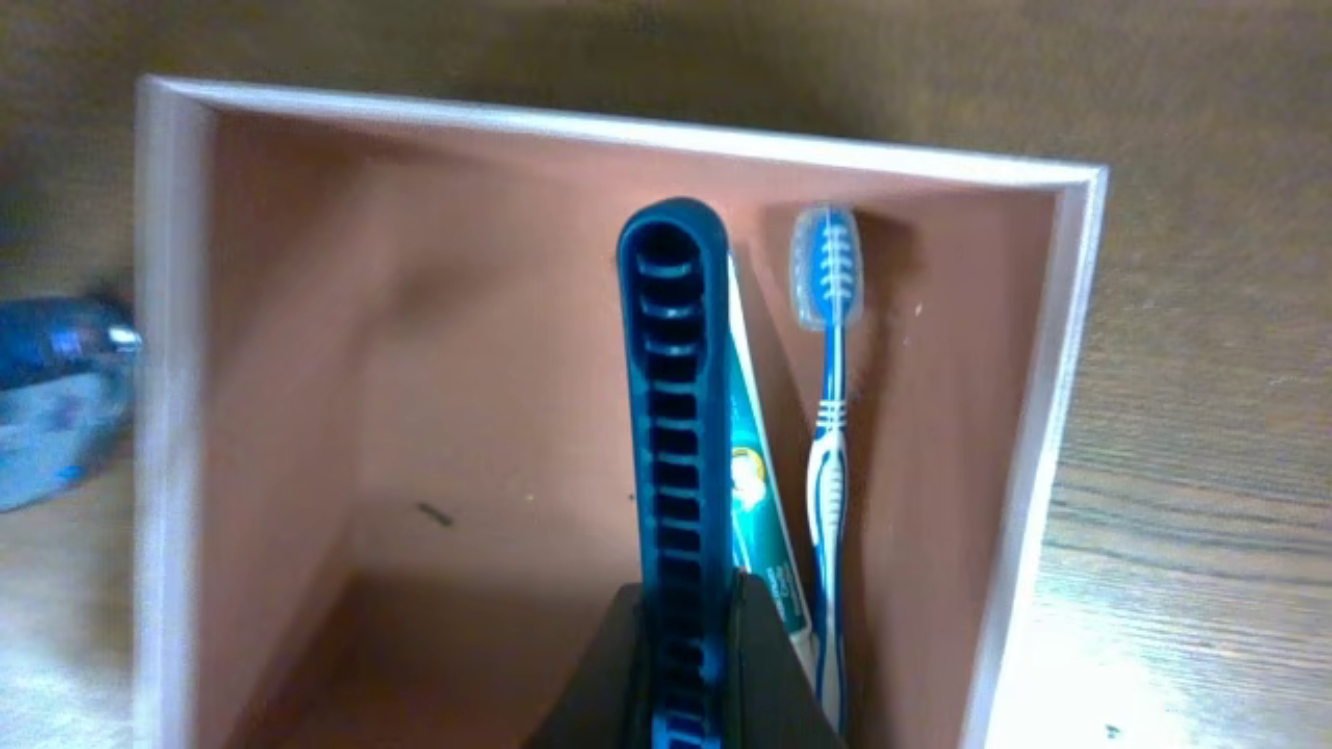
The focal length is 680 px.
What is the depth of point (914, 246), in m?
0.22
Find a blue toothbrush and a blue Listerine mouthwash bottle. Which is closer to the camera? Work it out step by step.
Blue toothbrush: pixel (825, 240), depth: about 20.3 cm
Blue Listerine mouthwash bottle: pixel (71, 344), depth: about 23.3 cm
Depths: 20.3 < 23.3
Closer: blue toothbrush
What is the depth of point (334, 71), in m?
0.23
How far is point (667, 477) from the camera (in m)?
0.08
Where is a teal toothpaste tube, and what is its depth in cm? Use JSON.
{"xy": [760, 541], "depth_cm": 21.4}
